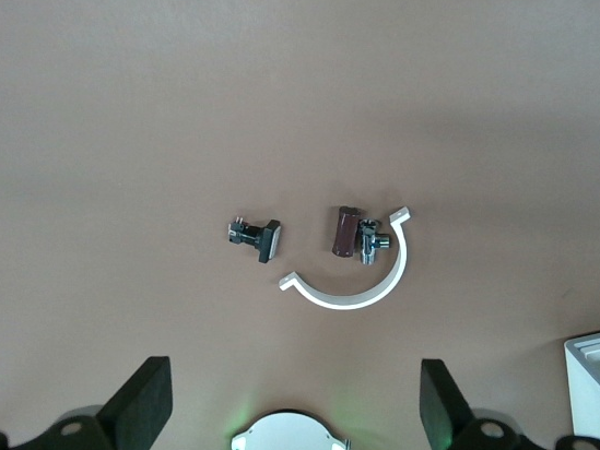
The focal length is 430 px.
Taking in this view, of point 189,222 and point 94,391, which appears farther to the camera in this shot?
point 94,391

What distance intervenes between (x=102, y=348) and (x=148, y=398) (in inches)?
23.62

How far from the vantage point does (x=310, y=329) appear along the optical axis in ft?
2.048

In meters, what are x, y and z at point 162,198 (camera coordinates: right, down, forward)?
(-0.179, -0.035, 0.562)

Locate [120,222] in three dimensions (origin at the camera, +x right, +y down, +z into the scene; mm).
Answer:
(-240, -4, 579)

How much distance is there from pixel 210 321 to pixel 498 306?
1.373 ft

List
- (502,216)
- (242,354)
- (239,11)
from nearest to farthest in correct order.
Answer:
1. (239,11)
2. (502,216)
3. (242,354)

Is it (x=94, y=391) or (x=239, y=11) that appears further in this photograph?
(x=94, y=391)

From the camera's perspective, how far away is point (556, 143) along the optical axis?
1.648ft

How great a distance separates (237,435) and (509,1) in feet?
2.402

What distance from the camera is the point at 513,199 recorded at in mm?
532

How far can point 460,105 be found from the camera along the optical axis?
49.4cm

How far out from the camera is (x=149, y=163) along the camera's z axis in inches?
21.48

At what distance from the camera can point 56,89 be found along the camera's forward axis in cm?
51.8

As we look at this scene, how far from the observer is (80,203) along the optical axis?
1.878ft

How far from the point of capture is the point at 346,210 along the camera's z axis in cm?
54.1

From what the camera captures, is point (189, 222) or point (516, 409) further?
point (516, 409)

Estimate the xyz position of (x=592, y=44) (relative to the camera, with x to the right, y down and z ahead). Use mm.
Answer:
(333, -206, 459)

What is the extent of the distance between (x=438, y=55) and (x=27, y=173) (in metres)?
0.532

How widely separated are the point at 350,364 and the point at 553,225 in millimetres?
350

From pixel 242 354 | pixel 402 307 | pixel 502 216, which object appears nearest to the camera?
pixel 502 216

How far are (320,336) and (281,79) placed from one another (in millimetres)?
366

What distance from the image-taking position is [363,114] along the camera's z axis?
0.505 m
